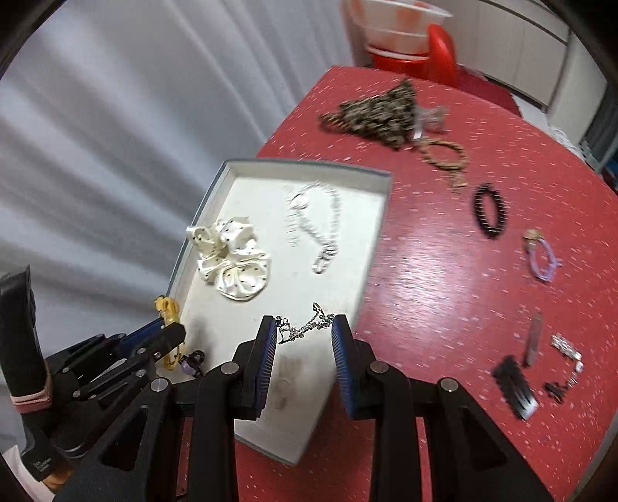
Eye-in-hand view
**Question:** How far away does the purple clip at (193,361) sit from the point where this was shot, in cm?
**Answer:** About 23.0 centimetres.

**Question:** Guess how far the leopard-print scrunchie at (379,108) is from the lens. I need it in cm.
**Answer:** 24.2 centimetres or so.

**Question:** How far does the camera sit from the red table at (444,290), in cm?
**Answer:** It's 19.7 centimetres away.

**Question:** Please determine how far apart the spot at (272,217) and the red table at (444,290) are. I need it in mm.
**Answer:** About 200 millimetres apart.

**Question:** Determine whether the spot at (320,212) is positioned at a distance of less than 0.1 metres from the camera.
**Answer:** No.

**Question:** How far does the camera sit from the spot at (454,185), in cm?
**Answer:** Depth: 21.9 centimetres.

